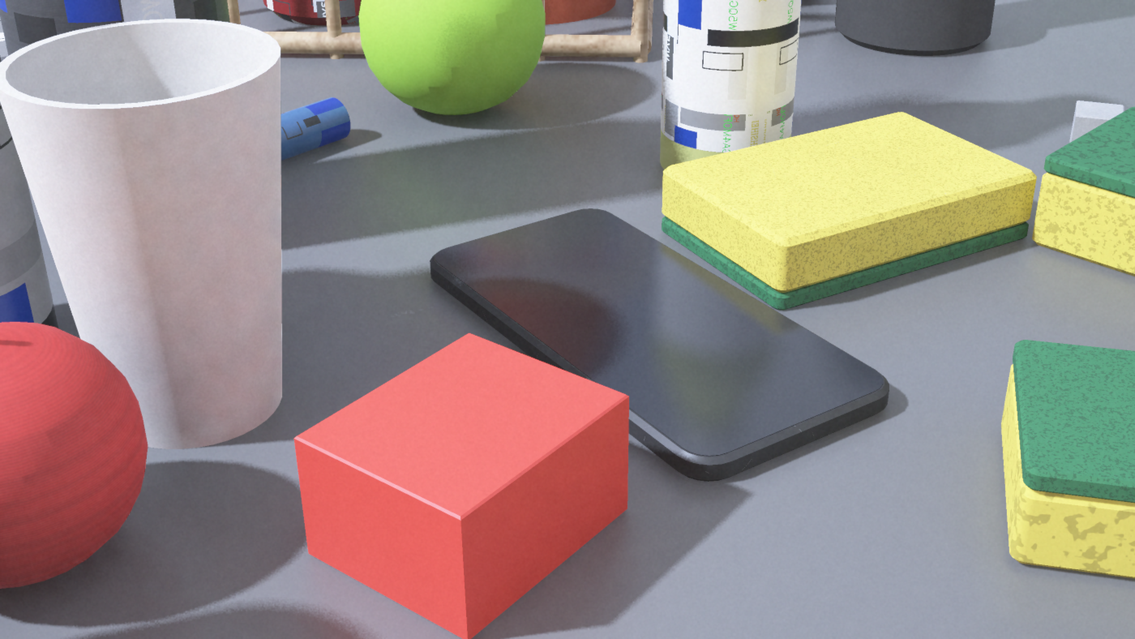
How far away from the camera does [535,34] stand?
600mm

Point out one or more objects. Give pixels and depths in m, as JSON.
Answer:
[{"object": "phone", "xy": [661, 340], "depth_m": 0.428}, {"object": "sponge", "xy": [845, 207], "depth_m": 0.471}]

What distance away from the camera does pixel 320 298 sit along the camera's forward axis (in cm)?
47.3

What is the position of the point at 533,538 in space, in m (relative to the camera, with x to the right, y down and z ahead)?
(-0.008, 0.053, 0.332)

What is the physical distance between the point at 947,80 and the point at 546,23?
214mm

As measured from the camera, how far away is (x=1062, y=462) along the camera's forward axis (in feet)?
1.095

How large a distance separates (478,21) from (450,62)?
2.1 cm

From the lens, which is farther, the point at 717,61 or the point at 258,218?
the point at 717,61

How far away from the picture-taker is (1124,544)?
334 mm

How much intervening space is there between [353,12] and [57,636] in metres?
0.476

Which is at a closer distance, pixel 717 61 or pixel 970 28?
pixel 717 61

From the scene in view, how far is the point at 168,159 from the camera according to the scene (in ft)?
1.126

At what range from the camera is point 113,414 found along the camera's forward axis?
0.329 metres

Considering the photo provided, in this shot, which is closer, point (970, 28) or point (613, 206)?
point (613, 206)

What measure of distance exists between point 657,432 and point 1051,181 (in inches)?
7.70

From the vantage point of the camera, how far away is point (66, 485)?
0.316 meters

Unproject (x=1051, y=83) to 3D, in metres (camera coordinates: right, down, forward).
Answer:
(0.229, -0.112, 0.655)

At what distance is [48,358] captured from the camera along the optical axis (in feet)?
1.064
